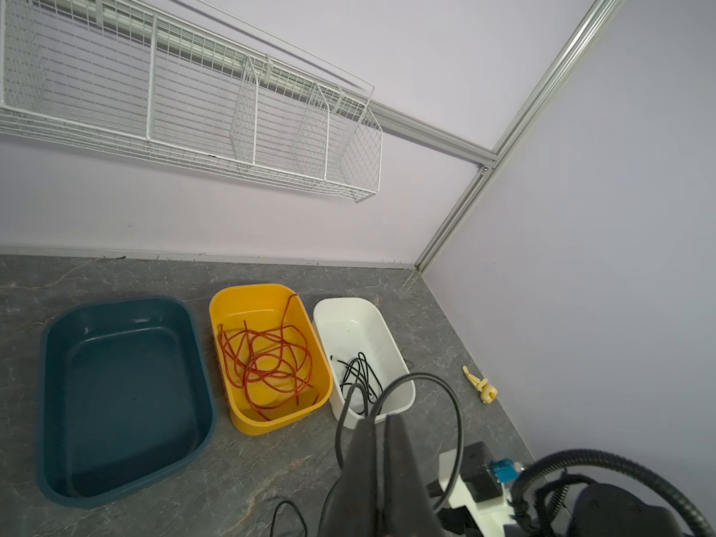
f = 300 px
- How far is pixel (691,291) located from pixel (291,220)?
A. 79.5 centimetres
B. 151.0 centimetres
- A
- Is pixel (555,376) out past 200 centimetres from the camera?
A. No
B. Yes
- A
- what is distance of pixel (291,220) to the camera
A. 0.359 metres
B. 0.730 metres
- B
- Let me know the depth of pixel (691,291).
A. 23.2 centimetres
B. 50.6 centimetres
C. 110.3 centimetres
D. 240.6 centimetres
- B
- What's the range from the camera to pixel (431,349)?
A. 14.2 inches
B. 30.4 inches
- B
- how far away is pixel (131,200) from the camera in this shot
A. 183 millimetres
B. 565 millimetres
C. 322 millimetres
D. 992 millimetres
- B
